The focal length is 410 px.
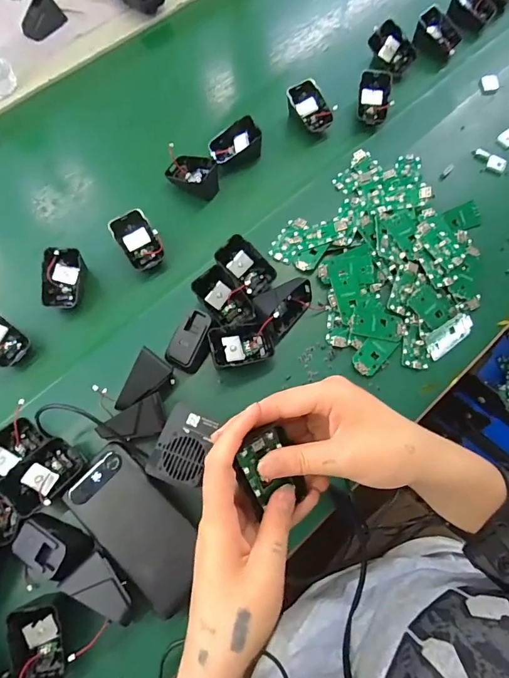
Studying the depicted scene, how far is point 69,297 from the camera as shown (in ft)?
1.584

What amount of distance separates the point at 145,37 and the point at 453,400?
0.780 metres

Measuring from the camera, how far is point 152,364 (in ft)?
1.374

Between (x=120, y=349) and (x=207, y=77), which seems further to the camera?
(x=207, y=77)

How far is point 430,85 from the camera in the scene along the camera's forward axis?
1.984 ft

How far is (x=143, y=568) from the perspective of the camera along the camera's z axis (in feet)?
1.232

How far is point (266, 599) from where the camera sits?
0.243m

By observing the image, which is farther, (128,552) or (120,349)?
(120,349)

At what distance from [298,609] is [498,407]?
0.353m

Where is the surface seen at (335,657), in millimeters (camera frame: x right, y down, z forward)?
(66, 262, 337)

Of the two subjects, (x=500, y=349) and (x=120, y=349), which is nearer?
(x=120, y=349)

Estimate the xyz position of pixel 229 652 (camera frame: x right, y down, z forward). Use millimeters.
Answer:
(-14, 177, 231)

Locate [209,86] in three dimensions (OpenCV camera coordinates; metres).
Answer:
(-0.084, -0.476, 0.771)

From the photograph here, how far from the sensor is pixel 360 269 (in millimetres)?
484

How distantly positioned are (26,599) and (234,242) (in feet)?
1.336

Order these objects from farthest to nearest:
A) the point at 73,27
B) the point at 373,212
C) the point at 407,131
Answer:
the point at 73,27
the point at 407,131
the point at 373,212

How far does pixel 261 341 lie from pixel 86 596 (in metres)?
0.286

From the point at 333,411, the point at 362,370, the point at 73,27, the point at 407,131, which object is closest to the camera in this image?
the point at 333,411

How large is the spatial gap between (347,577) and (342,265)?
0.346m

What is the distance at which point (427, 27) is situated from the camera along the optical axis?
61.9 centimetres

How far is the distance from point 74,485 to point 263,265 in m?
0.303

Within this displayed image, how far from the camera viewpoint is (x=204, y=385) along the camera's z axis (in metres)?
0.452

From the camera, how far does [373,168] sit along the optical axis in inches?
21.27
